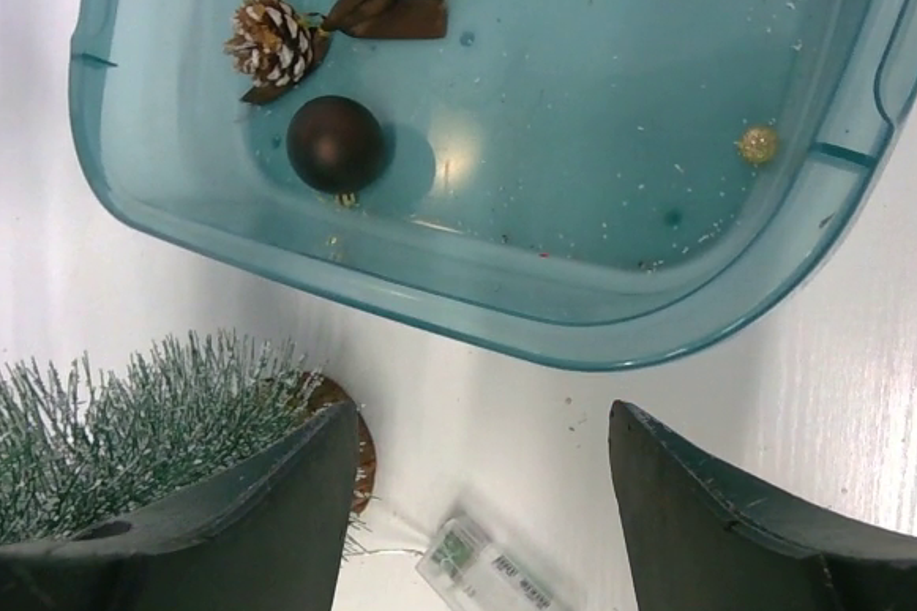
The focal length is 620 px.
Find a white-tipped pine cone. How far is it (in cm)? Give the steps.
Pixel: (270, 41)
Edges: (244, 73), (295, 12)
Apparent size = sqrt((295 - 244)^2 + (73 - 12)^2) = 80 px
Physical size: about 4.2 cm
Distance = focal length * physical size / apparent size = 620 * 4.2 / 80 = 32.5 cm
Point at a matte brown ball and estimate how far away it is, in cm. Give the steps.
Pixel: (333, 134)
Edges: (288, 145), (384, 145)
Apparent size = 384 - 288 = 96 px
Physical size: about 4.5 cm
Distance = focal length * physical size / apparent size = 620 * 4.5 / 96 = 29.1 cm
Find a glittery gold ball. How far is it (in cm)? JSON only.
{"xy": [758, 144], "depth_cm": 22.8}
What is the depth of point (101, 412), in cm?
23.7
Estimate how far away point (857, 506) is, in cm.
22.3
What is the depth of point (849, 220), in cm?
15.2
